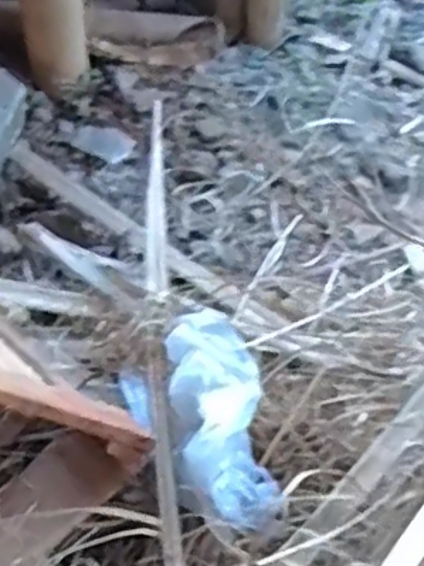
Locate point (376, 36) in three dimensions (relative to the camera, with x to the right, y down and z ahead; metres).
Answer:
(0.308, -0.463, 1.516)

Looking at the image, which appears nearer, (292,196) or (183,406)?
(183,406)

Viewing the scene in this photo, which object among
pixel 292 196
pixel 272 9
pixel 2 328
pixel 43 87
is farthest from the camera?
pixel 272 9

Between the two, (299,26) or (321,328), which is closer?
(321,328)

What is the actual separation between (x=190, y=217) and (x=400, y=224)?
301mm

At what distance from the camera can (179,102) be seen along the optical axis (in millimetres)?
1332

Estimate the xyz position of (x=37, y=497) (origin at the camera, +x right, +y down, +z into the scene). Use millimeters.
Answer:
(-163, 200, 757)

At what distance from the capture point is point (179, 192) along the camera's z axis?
45.28 inches

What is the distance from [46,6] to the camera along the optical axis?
1.266 m

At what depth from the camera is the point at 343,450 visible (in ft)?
2.625

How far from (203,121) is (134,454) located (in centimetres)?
67.6

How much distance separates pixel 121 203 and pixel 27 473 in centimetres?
50.6

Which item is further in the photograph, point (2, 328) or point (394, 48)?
point (394, 48)

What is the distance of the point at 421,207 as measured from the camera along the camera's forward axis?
1189 mm

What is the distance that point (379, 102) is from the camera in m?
1.369

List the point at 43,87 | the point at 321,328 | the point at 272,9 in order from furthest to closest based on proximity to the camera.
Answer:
the point at 272,9 → the point at 43,87 → the point at 321,328

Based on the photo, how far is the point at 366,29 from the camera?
1522 millimetres

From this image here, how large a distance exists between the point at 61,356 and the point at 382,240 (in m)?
0.495

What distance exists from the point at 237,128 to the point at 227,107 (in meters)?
0.069

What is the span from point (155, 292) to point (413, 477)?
0.357m

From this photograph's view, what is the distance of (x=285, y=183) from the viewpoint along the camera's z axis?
119.7 cm

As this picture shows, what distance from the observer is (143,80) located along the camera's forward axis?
1.366 m

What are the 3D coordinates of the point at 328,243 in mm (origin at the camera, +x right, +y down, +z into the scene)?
(162, -56, 1138)
